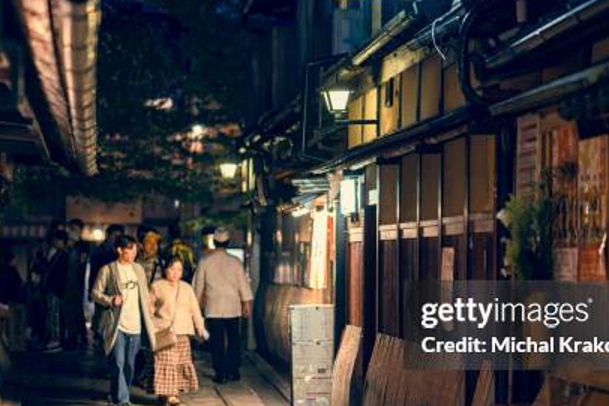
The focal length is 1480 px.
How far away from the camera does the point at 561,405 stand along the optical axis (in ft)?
38.6

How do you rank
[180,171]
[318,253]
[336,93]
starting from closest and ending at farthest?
1. [336,93]
2. [318,253]
3. [180,171]

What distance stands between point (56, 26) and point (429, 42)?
8.67m

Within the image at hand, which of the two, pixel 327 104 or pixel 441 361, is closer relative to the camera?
pixel 441 361

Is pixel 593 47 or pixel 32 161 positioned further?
pixel 32 161

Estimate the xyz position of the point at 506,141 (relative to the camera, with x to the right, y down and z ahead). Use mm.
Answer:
(1822, -555, 13396)

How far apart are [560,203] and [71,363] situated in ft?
66.8

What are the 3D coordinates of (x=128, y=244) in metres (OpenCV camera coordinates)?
(-2.73, 0.65, 23.01)

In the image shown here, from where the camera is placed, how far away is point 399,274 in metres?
17.7

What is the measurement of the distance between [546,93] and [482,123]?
2.41m

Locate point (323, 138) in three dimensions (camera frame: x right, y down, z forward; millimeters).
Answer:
(302, -1037, 23889)

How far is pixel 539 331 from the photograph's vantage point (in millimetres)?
12076

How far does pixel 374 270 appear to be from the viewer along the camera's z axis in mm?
19340

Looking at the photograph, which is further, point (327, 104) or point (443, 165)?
point (327, 104)

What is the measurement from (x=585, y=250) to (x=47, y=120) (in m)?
5.01

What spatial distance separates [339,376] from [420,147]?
5209 millimetres

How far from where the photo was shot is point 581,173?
11115 mm

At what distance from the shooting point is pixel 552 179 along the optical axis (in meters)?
11.9

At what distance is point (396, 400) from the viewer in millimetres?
16430

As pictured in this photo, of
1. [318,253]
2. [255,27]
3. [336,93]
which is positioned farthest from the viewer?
[255,27]

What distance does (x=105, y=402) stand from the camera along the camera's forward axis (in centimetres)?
2385

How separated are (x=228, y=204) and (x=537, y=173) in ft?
127

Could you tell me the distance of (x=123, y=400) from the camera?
75.0 feet
